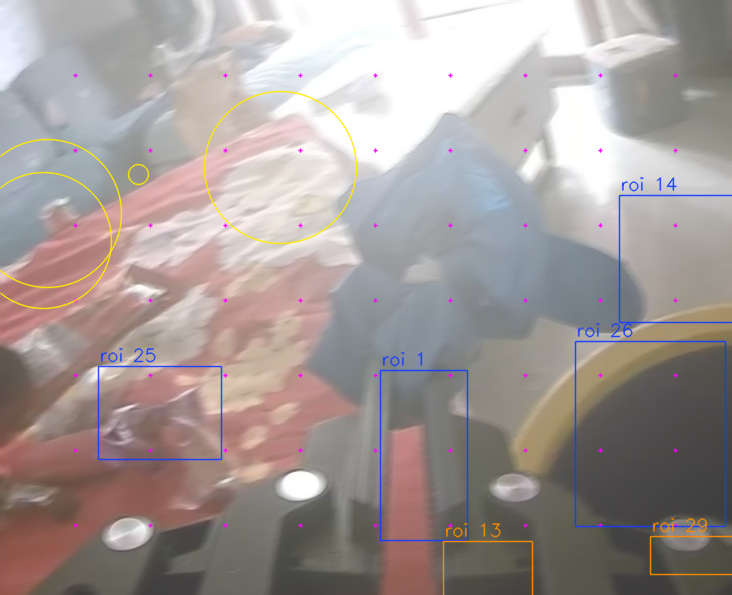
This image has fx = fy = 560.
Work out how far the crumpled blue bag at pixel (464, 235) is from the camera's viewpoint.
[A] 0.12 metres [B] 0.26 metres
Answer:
A
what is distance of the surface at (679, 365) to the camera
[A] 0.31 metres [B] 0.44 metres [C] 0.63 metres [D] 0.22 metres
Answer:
A
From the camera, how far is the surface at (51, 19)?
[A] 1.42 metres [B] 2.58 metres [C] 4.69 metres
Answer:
B
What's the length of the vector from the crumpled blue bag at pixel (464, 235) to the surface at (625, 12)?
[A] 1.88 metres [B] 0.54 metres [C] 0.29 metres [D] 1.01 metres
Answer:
A
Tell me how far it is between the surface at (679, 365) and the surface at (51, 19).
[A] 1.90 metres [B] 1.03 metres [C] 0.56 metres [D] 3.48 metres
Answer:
D
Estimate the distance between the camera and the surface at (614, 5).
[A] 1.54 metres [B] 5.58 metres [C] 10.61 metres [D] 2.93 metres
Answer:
A
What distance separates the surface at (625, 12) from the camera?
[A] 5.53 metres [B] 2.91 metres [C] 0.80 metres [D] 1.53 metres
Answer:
D
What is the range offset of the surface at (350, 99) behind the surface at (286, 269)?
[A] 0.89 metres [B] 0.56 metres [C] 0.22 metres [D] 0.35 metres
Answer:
A
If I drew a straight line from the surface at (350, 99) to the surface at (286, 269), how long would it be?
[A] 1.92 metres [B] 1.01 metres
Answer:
B
